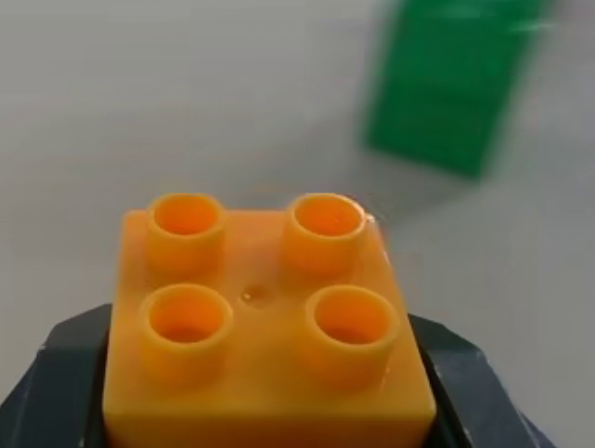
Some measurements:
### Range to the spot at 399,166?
18.6 centimetres

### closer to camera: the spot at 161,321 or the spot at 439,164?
The spot at 161,321

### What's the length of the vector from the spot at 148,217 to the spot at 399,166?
11.4 centimetres

